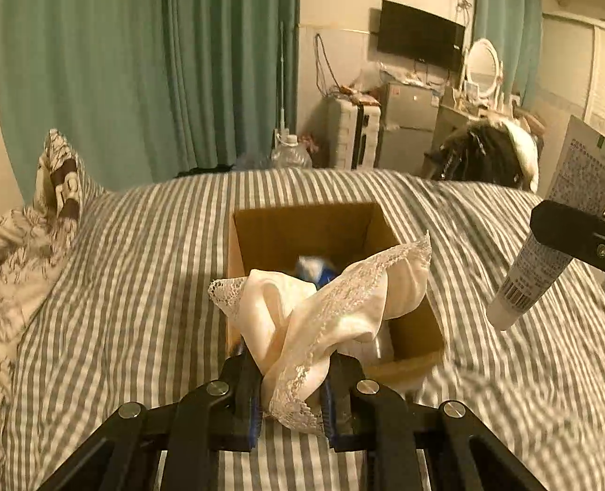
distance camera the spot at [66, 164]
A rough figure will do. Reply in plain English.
37 centimetres or so.
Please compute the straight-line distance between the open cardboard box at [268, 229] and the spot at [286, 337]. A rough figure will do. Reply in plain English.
Around 28 centimetres.
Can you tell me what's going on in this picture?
Black gripper jaws hold a pale, lace-trimmed satin cloth over an open cardboard box on a striped or checked bedspread, with green curtains and a cluttered room behind.
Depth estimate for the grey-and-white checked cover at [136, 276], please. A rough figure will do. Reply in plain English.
About 38 centimetres.
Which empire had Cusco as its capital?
The Inca Empire
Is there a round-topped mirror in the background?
Yes, a white-framed mirror stands at the back right of the room.
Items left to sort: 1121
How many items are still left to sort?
There are 1121 items left to sort.
